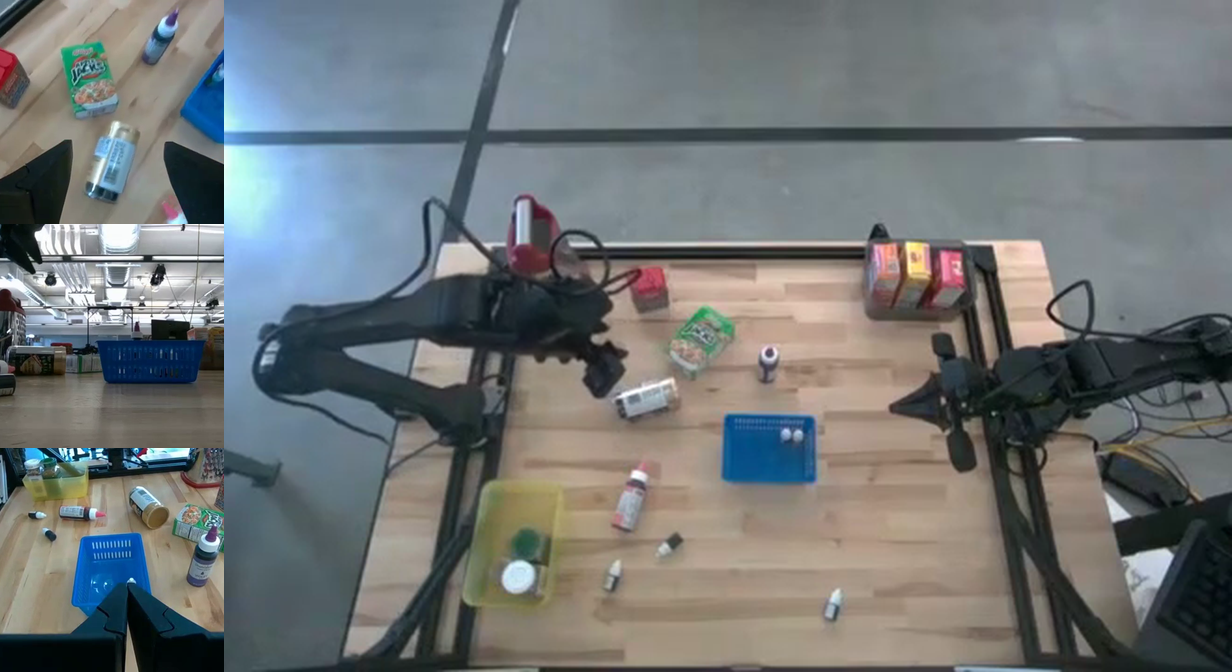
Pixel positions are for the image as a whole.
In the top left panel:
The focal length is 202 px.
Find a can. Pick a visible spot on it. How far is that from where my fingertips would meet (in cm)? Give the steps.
Where the fingertips would meet: at (119, 149), depth ≈ 11.0 cm
Can: at (112, 160), depth ≈ 27.9 cm
Forward = object depth - fingertip depth = 27.9 - 11.0 = 16.9 cm
Right of the fingertips ≈ 0.6 cm
Down from the fingertips ≈ 4.5 cm
Distance = √(forward² + right² + down²) = √(16.9² + 0.6² + 4.5²) = 17.5 cm
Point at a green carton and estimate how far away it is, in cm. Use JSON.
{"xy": [88, 78], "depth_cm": 32.8}
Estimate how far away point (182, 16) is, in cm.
43.0
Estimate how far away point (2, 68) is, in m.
0.280
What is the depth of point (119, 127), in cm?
29.3
